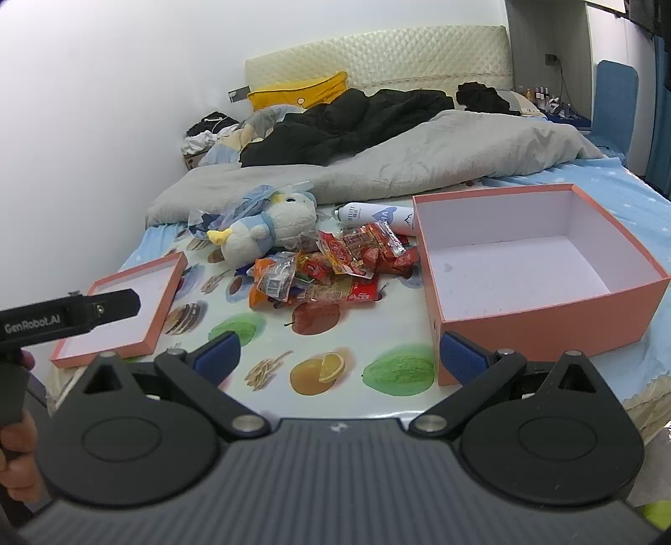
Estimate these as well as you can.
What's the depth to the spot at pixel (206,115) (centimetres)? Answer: 207.9
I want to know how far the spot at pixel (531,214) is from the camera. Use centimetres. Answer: 51.9
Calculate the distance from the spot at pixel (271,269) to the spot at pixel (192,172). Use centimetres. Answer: 95.8
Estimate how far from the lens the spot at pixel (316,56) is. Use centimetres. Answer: 173.1
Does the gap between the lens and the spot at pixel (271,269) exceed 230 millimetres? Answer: yes
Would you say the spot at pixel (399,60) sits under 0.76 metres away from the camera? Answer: no
